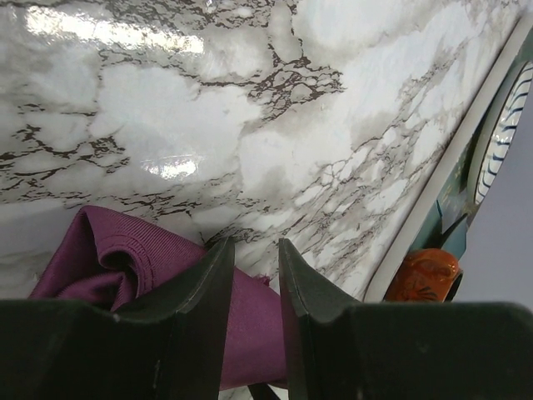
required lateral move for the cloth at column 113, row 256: Left
